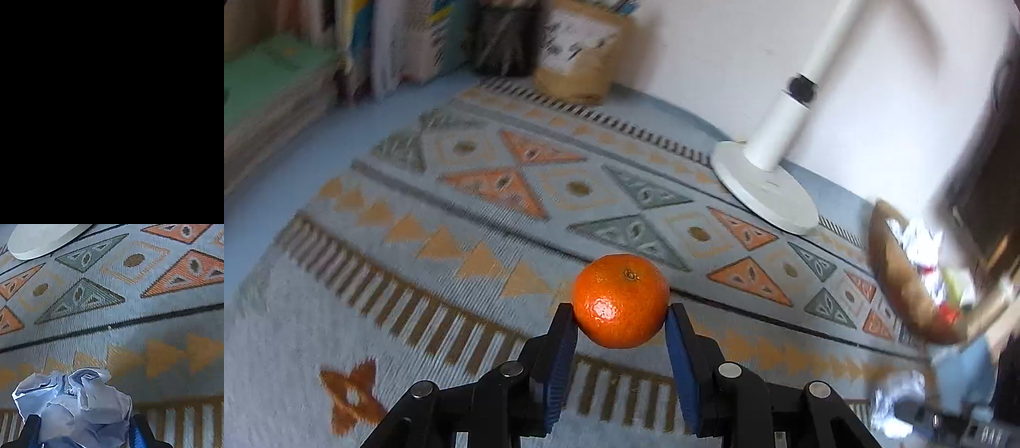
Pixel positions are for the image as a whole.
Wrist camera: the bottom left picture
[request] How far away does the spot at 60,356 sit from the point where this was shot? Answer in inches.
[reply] About 7.4 inches.
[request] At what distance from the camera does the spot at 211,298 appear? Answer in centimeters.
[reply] About 16.0 centimeters.
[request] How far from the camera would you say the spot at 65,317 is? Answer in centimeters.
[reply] About 20.9 centimeters.
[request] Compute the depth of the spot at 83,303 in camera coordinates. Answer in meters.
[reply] About 0.208 meters.
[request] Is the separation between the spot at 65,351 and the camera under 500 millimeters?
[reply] Yes.
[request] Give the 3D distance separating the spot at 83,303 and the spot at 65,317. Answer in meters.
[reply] About 0.019 meters.
